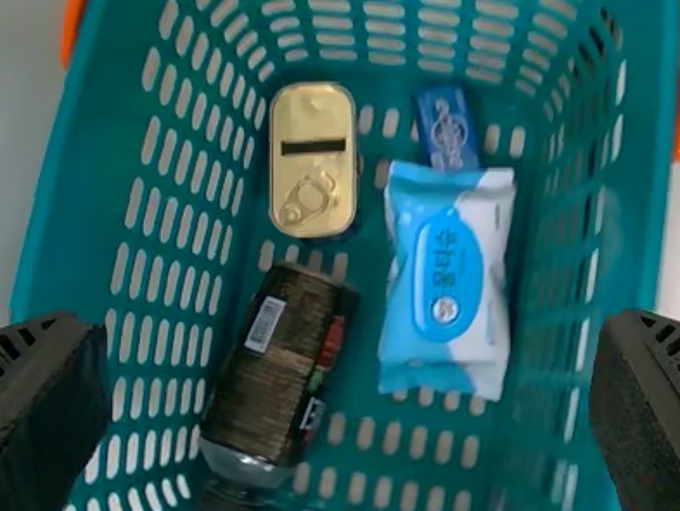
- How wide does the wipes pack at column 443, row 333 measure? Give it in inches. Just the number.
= 2.8
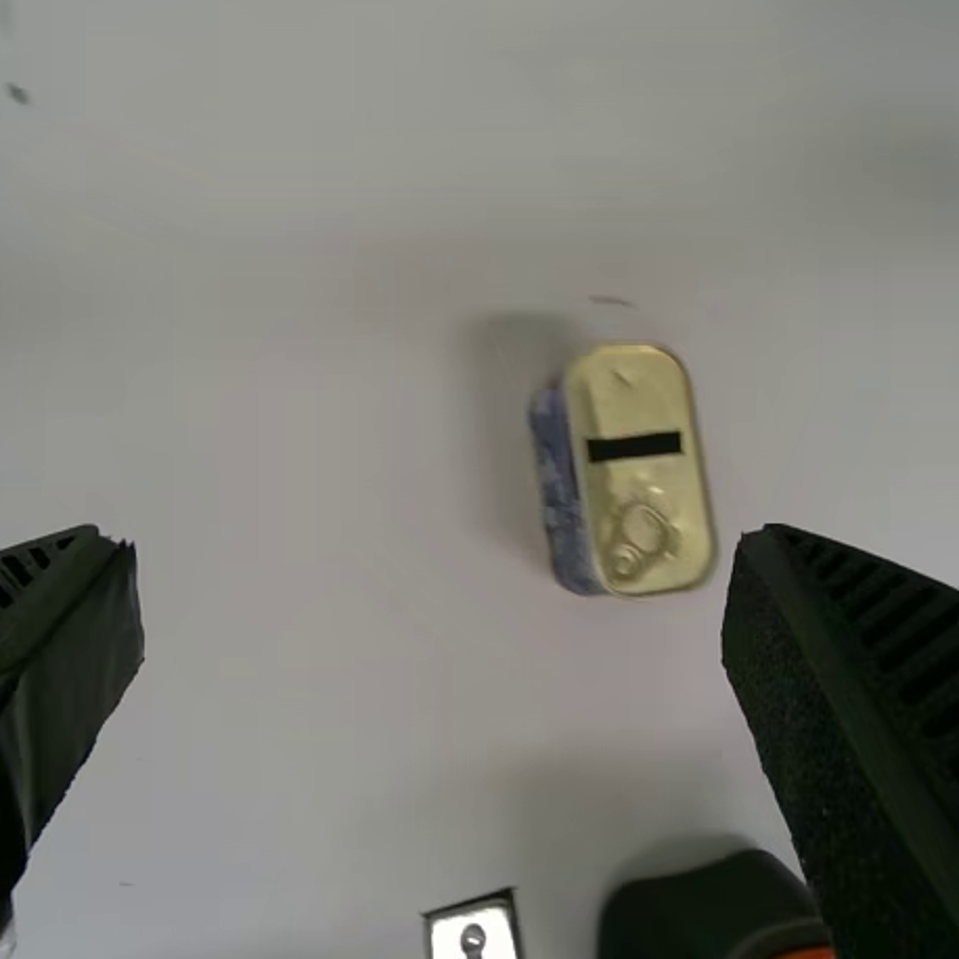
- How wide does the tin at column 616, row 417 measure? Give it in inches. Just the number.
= 2.6
